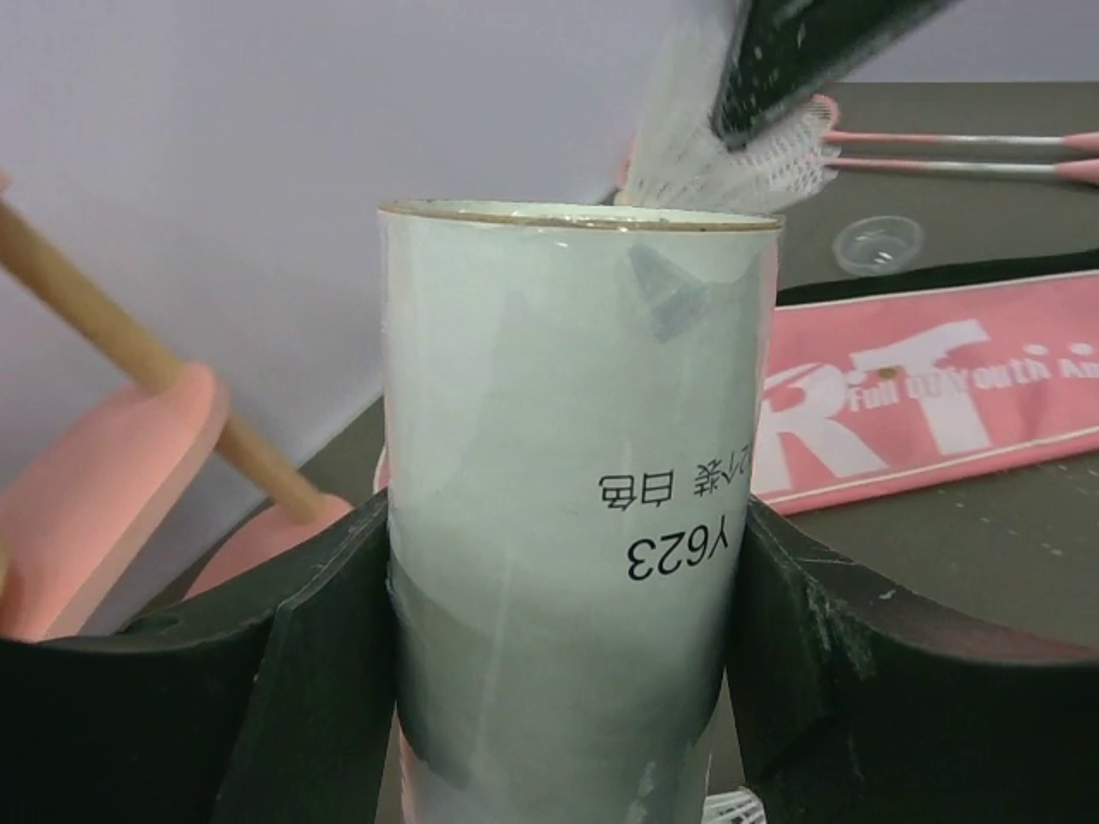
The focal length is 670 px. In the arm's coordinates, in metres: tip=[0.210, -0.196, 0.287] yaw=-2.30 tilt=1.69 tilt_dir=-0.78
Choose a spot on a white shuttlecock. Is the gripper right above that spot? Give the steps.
White shuttlecock: pixel (680, 167)
Spot straight below the gripper: (771, 810)
Gap right in the image ≈ 0.045 m, ignoring height (the point only appears left of the landing spot because of the viewpoint)
Gap up in the image ≈ 0.111 m
Image right, in the arm's axes = (cos(yaw), sin(yaw)) = (cos(-2.30), sin(-2.30)) = (-0.666, -0.746)
Image up, in the arm's axes = (-sin(yaw), cos(yaw)) = (0.746, -0.666)
Move = gap right × image right + gap up × image up = 0.045 × (-0.666, -0.746) + 0.111 × (0.746, -0.666) = (0.053, -0.107) m
Goal = tip + move = (0.210, -0.196) + (0.053, -0.107) = (0.263, -0.303) m
Distance to move = √(0.053² + (-0.107)²) = 0.119 m
Lined up (within 0.02 m)? 0.119 ≥ 0.02, so no
